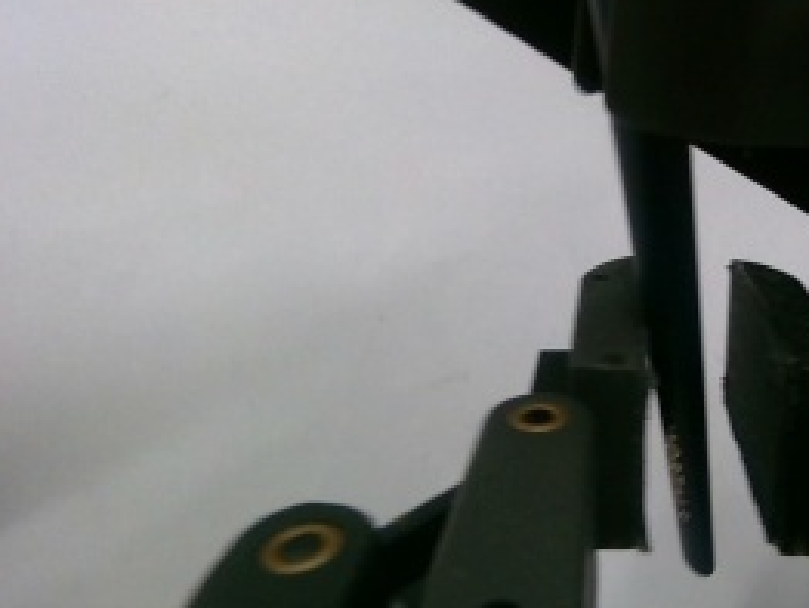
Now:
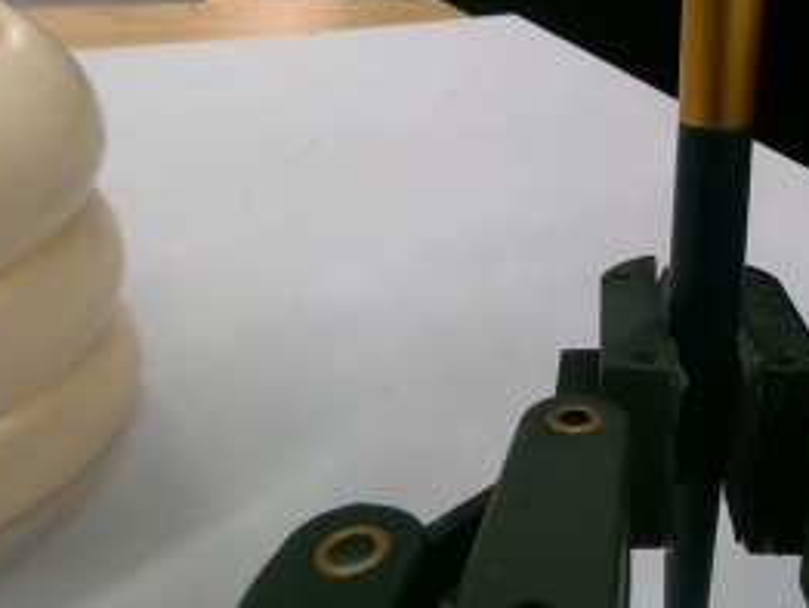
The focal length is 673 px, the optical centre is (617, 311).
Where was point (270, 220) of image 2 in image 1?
[102, 173]
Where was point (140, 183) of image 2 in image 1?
out of view
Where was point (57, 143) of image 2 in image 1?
out of view
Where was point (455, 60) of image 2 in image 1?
[341, 14]
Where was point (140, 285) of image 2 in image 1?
out of view
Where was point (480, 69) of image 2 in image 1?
[368, 26]
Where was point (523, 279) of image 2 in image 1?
[406, 252]
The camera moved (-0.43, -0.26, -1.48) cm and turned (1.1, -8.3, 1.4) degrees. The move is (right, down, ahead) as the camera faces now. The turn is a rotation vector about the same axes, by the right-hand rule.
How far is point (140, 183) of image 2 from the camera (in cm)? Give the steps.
Match in image 1: out of view, so can't triangulate
Depth by eye ≈ 26.2 cm
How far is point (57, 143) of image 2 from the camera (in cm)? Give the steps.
Match in image 1: out of view, so can't triangulate
Depth by eye ≈ 12.4 cm
